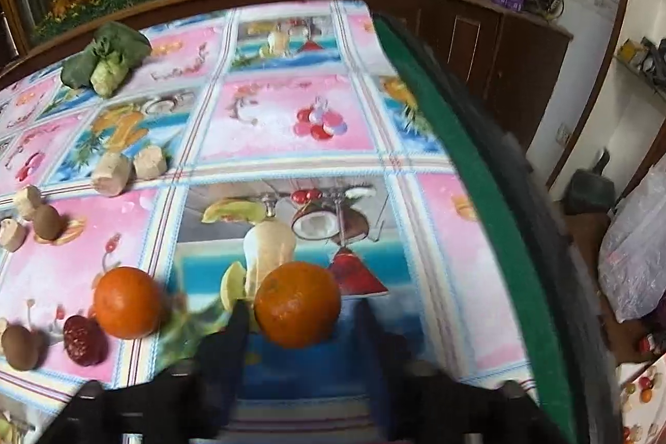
[request] How far should the jaws open to grab the orange (centimetres)? Roughly is fine. Answer in JSON.
[reply] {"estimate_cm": 3}
[request] From where this photo was taken, how far away is the orange (centimetres)? Roughly is fine. Answer in JSON.
[reply] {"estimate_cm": 11}
